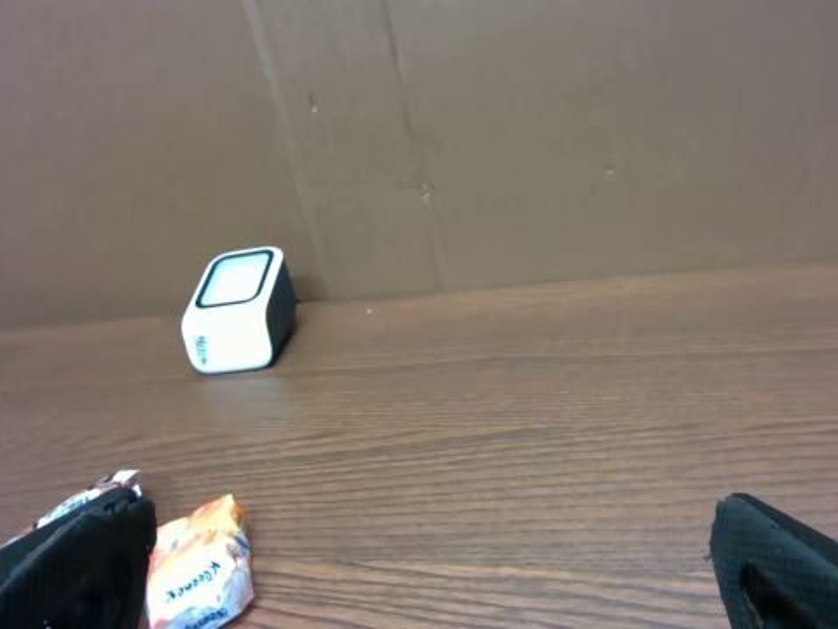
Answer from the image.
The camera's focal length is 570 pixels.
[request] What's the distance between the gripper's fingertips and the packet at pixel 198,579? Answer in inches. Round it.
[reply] Roughly 10 in
